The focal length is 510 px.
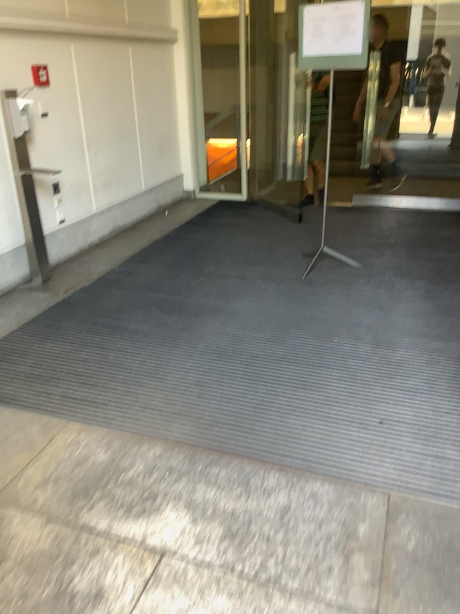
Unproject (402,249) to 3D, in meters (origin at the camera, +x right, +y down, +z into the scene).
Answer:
(1.45, -0.42, 4.24)

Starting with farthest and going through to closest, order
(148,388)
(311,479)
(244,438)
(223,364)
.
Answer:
(223,364) > (148,388) > (244,438) > (311,479)

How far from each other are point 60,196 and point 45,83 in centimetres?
84

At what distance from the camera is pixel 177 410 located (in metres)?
2.34

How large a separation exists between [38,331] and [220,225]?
235 cm

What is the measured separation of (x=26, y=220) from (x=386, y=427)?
2.81 m

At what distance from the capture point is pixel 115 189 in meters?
4.84

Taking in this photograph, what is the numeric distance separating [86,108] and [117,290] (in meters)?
1.73

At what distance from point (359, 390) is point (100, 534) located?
4.41 ft

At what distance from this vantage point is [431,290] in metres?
3.46

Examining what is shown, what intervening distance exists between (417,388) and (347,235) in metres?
2.39

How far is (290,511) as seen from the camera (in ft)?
5.86

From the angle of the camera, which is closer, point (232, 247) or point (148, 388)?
point (148, 388)

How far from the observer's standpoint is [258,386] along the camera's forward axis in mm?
2516

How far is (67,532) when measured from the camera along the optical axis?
174 centimetres

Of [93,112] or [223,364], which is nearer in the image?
[223,364]

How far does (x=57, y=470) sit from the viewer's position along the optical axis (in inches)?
79.1

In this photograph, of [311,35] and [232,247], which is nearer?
[311,35]

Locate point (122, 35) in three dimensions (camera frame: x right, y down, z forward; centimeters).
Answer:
(-97, -239, 460)

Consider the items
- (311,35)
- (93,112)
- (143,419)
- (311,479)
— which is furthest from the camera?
(93,112)

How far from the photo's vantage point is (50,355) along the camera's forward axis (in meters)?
2.84

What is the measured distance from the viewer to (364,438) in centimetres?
213

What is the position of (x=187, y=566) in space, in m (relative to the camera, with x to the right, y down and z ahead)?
(-0.13, 0.84, 1.60)
